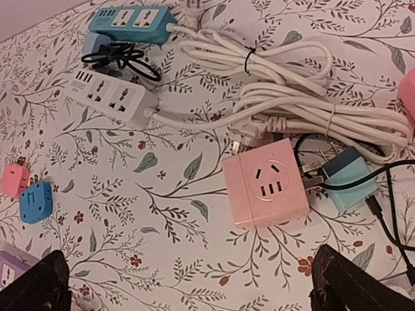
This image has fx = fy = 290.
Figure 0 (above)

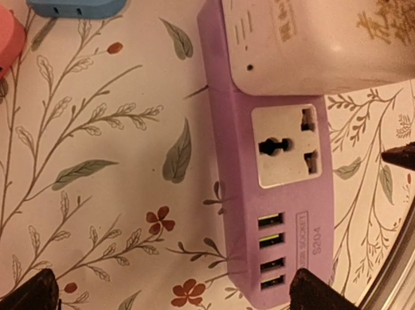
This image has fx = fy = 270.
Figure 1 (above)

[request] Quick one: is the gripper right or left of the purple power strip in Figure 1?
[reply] Left
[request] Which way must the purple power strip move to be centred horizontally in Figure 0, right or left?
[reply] Right
